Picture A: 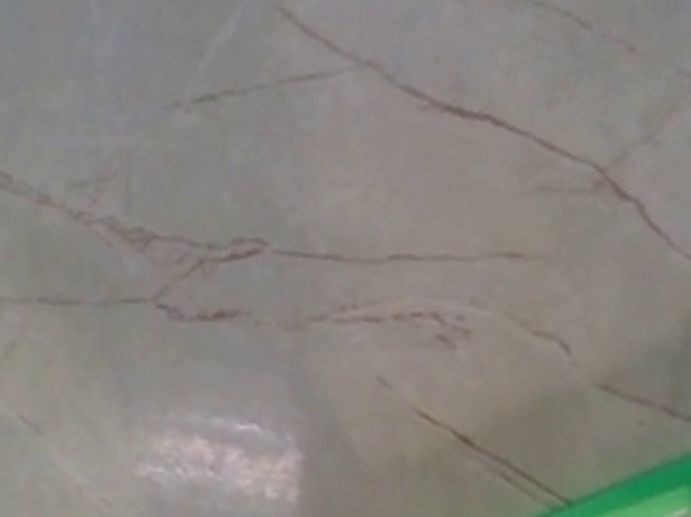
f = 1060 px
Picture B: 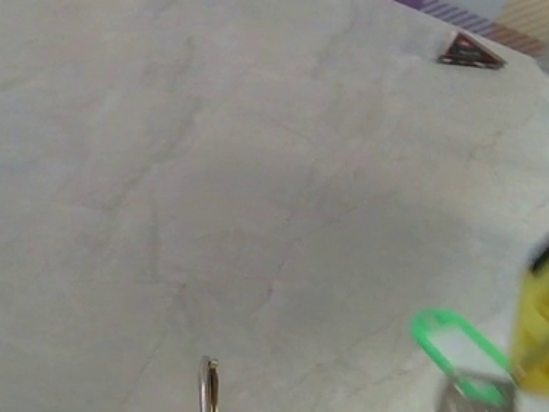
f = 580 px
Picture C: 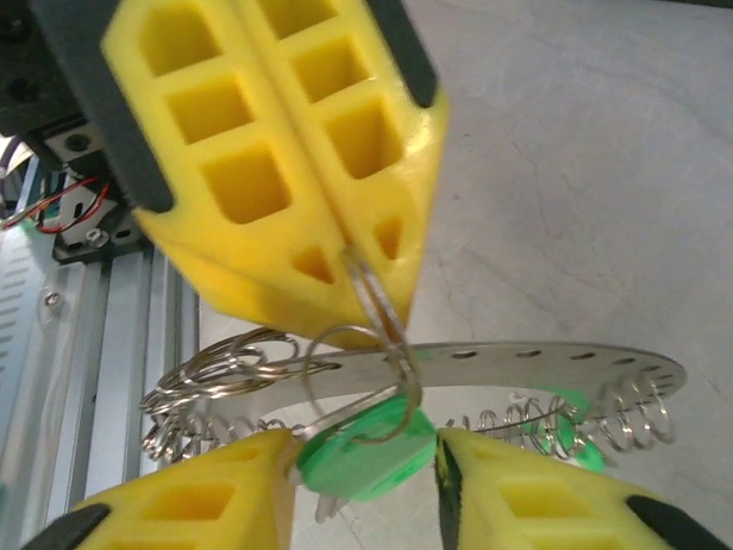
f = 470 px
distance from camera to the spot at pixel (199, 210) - 2.6 in
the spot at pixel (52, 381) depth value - 10.6 in
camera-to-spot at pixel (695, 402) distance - 8.7 in
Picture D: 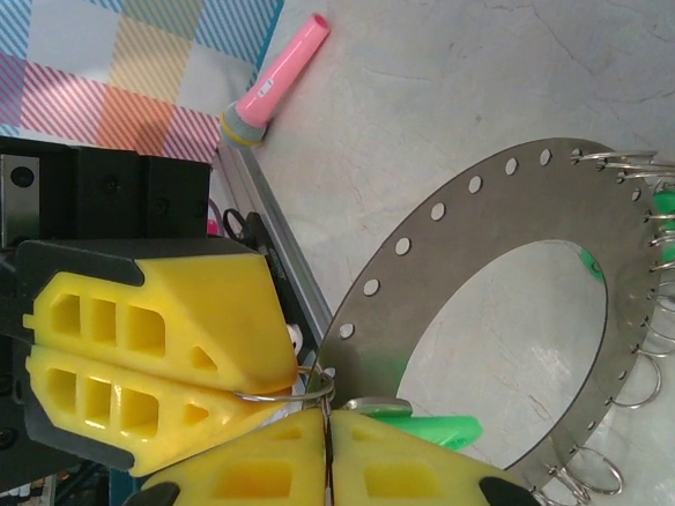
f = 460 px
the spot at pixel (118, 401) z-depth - 3.9 in
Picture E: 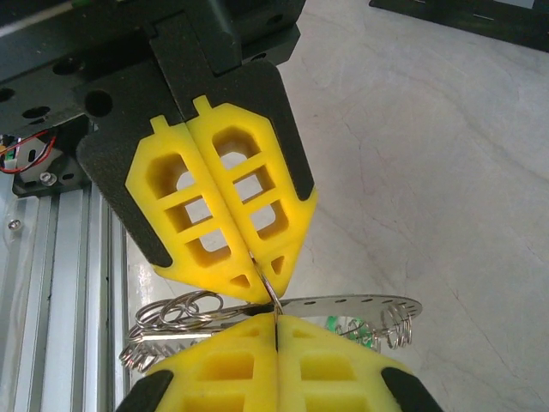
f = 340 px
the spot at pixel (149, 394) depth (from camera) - 2.2 in
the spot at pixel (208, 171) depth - 3.4 in
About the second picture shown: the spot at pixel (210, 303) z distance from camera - 13.8 in
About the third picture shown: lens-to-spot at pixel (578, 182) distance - 11.9 in
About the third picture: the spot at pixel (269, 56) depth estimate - 2.7 in
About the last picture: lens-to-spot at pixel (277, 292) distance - 4.1 in
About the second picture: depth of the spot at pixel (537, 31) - 28.1 in
